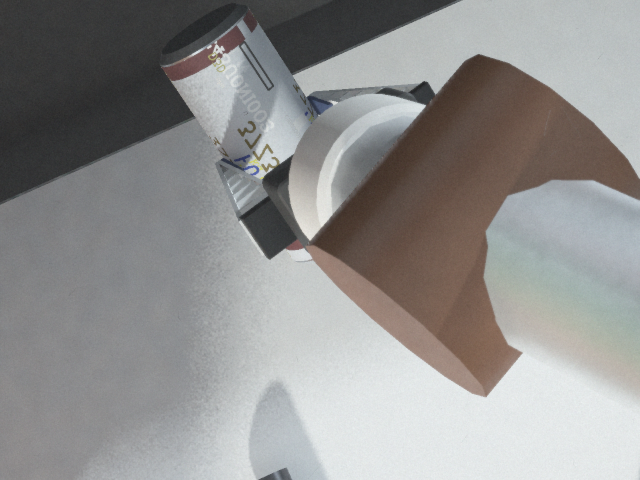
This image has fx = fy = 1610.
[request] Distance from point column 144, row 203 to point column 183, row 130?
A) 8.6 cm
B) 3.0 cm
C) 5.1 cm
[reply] C
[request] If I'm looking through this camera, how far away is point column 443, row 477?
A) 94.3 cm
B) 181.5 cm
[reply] A
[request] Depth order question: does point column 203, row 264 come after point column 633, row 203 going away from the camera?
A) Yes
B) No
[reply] A
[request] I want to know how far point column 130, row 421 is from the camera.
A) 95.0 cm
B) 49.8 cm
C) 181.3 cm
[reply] A
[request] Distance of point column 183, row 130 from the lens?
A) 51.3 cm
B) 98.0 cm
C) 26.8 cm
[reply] B
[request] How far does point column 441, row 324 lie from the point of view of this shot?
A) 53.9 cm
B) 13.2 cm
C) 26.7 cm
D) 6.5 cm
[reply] A
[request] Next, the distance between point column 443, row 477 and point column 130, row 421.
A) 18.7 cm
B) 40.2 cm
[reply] A
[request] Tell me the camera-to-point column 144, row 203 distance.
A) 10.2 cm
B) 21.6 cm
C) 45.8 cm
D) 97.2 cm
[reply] D
